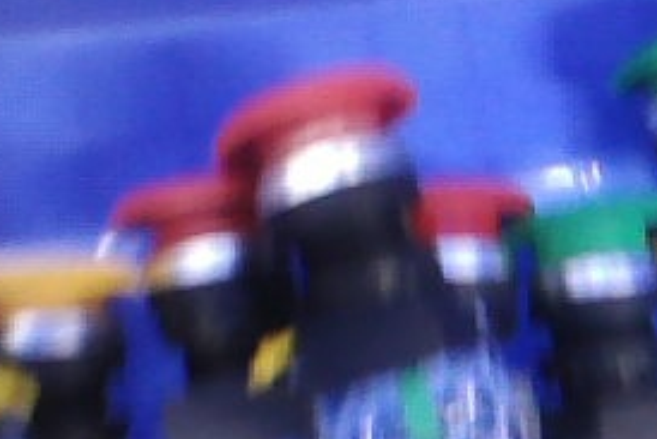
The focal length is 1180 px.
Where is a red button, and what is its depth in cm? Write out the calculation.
Location: (353, 99)
Opposite edges: (218, 148), (407, 79)
Span in pixels = sqrt((407 - 218)**2 + (148 - 79)**2) = 201 px
Actual span ~ 3.6 cm
Depth = focal length * actual span / span in pixels = 1180 * 3.6 / 201 = 21.1 cm
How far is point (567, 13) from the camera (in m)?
0.271
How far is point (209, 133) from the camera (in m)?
0.254
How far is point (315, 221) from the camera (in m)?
0.205
